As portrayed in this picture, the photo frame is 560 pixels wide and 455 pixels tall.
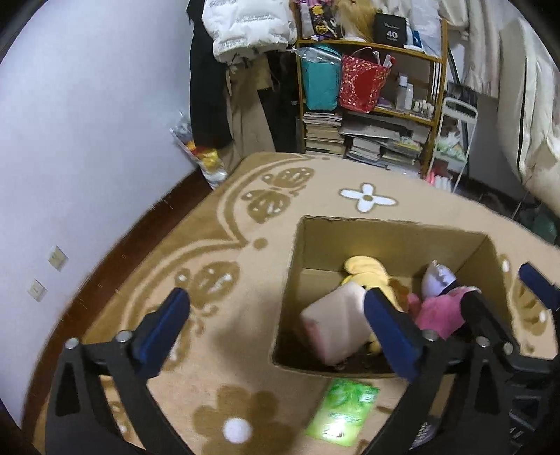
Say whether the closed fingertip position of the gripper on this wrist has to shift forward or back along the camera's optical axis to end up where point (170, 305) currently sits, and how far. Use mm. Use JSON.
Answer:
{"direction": "back", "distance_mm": 44}

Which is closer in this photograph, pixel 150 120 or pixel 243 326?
pixel 243 326

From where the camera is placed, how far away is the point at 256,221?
39.3cm

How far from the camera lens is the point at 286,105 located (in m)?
1.042

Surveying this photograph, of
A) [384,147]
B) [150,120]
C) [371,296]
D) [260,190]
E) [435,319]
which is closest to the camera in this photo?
[371,296]

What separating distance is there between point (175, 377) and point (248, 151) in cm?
109.6

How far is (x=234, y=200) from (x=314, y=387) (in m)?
0.374

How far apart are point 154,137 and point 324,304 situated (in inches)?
43.89

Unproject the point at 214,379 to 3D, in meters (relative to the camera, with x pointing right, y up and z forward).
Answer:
(-0.075, -0.183, 0.207)

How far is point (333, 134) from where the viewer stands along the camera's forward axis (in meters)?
0.995

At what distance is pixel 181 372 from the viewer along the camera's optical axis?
0.212 m

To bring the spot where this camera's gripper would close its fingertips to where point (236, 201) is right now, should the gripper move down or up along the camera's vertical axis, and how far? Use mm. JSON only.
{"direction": "up", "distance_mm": 92}

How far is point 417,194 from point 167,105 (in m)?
1.128

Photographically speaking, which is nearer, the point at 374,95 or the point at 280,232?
the point at 280,232

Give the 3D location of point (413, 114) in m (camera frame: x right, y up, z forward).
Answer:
(0.657, 0.551, 0.781)

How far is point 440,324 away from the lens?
0.141 meters

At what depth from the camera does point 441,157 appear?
30.84 inches

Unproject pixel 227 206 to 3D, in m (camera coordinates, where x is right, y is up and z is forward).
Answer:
(-0.101, 0.045, 0.436)

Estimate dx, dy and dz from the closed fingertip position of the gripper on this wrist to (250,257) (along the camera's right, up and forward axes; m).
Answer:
(-0.041, -0.009, 0.198)

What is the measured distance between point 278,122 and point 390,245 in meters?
1.028

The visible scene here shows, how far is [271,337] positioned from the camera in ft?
0.795

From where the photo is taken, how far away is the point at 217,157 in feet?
3.503

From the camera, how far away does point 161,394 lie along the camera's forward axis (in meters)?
0.186

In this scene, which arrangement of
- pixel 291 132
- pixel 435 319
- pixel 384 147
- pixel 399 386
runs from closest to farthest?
pixel 435 319, pixel 399 386, pixel 384 147, pixel 291 132

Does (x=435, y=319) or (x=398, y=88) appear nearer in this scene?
(x=435, y=319)

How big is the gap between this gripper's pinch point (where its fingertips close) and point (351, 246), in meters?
0.137

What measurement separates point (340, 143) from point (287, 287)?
3.383ft
